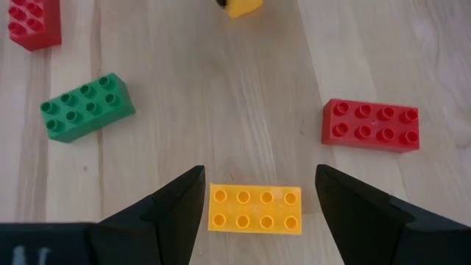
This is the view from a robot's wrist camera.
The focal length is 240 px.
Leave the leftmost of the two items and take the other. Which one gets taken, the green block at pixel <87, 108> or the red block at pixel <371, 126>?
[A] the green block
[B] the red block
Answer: B
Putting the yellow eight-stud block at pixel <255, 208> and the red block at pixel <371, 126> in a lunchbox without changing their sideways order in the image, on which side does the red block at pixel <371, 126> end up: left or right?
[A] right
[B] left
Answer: A
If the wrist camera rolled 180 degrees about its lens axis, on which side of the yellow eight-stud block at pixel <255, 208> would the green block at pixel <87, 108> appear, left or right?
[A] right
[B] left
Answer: A
